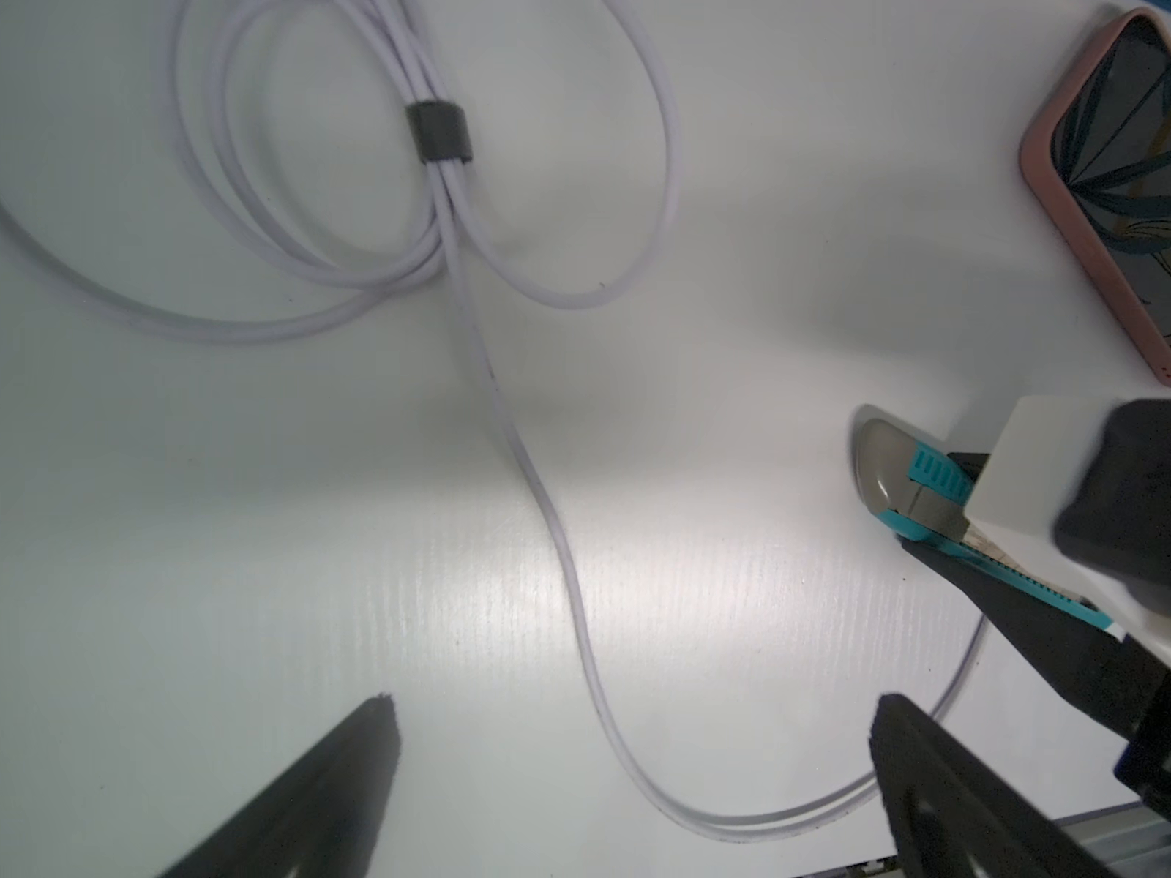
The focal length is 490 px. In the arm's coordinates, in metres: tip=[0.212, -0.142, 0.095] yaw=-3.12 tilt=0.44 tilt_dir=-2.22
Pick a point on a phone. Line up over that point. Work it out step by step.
Phone: pixel (1124, 159)
Where the gripper would land: (568, 557)
Error right in the picture ≈ 0.228 m
Error up in the picture ≈ 0.139 m
Picture right, in the arm's axes = (cos(yaw), sin(yaw)) = (cos(-3.12), sin(-3.12)) = (-1.000, -0.022)
Picture up, in the arm's axes = (-sin(yaw), cos(yaw)) = (0.022, -1.000)
Move = error right × picture right + error up × picture up = 0.228 × (-1.000, -0.022) + 0.139 × (0.022, -1.000) = (-0.225, -0.144) m
New position = tip + move = (0.212, -0.142) + (-0.225, -0.144) = (-0.013, -0.286) m
Distance to move = √((-0.225)² + (-0.144)²) = 0.267 m
Lined up to begin with (within 0.02 m)? 0.267 ≥ 0.02, so no
